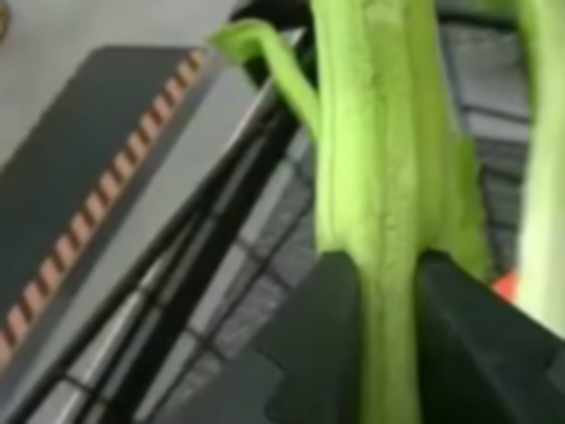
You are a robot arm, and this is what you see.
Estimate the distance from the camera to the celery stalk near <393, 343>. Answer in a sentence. Judging by eye, the celery stalk near <393, 343> is 0.10 m from the camera.
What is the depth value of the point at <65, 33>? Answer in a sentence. Relative to the camera, the point at <65, 33> sits at a depth of 2.40 m.
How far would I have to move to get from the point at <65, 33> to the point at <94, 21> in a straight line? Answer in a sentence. A string stretched from the point at <65, 33> to the point at <94, 21> would measure 0.12 m.
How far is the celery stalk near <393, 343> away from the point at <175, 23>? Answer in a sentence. The direct distance between the celery stalk near <393, 343> and the point at <175, 23> works out to 2.11 m.
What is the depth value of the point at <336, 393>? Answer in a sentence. In this image, the depth of the point at <336, 393> is roughly 0.07 m.
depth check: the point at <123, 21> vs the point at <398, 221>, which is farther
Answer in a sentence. Between the point at <398, 221> and the point at <123, 21>, the one that lies farther from the camera is the point at <123, 21>.
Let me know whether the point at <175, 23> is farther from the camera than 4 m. No
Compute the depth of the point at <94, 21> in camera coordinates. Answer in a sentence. Looking through the camera, the point at <94, 21> is about 2.35 m away.
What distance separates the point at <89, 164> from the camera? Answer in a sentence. From the viewpoint of this photo, the point at <89, 164> is 1.90 m away.
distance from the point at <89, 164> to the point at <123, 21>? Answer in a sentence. As the crow flies, the point at <89, 164> to the point at <123, 21> is 0.59 m.
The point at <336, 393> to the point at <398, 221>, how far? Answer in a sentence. The distance separating the point at <336, 393> and the point at <398, 221> is roughly 0.04 m.
